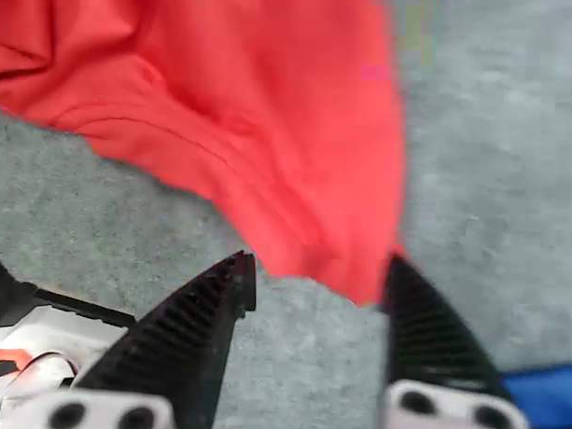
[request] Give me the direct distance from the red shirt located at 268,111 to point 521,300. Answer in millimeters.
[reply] 170 mm.
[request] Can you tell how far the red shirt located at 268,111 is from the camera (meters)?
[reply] 0.180 m.
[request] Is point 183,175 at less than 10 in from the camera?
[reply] Yep.
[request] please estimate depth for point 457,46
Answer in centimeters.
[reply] 17.2 cm.
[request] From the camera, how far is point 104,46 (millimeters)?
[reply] 168 mm.
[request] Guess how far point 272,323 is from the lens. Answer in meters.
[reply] 0.248 m.
